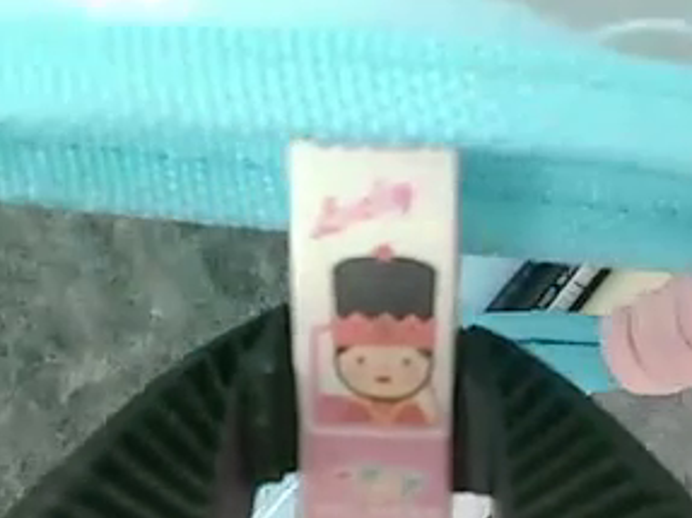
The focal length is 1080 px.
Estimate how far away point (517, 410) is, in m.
0.112
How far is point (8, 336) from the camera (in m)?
0.218
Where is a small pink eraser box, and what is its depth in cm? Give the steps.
Pixel: (372, 239)
Opposite edges: (292, 358), (452, 358)
Apparent size = 452 - 292 = 160 px
Actual size ≈ 1.7 cm
Distance = focal length × actual size / apparent size = 1080 × 1.7 / 160 = 11.5 cm
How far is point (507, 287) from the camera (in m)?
0.215
